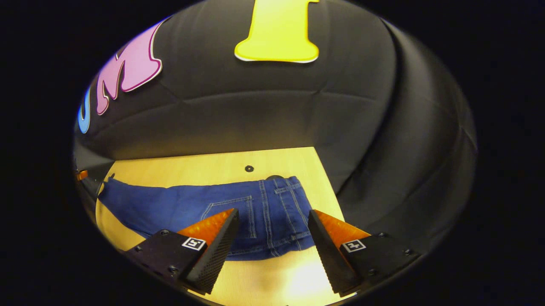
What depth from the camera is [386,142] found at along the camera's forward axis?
332mm

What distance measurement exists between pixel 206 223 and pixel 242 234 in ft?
0.431

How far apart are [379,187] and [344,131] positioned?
27.1cm

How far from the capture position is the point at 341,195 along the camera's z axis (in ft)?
1.829

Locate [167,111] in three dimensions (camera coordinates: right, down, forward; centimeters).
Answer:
(-28.4, -13.8, 26.5)

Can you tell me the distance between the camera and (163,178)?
1.103 ft

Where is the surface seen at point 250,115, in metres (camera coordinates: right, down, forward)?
(-0.055, -0.115, 0.321)

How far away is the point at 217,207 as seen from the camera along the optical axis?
25.3 cm

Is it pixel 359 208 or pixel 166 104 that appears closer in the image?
pixel 166 104

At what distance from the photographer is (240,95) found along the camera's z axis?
273 millimetres

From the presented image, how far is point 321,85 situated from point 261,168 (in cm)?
29.1

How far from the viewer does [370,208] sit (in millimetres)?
415

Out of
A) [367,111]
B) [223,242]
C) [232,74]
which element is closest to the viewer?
[223,242]

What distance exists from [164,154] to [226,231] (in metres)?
0.474

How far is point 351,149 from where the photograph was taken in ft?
1.420

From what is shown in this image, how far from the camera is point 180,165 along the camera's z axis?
1.256ft

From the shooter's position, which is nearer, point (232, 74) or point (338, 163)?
point (232, 74)

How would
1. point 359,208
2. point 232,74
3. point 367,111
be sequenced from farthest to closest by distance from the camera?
point 359,208 > point 367,111 > point 232,74

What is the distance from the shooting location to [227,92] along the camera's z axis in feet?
0.859

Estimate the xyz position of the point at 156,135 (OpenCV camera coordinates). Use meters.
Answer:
(-0.378, -0.077, 0.318)

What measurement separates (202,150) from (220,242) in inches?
15.18

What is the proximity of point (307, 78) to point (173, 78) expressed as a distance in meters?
0.310

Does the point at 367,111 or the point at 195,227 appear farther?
the point at 367,111
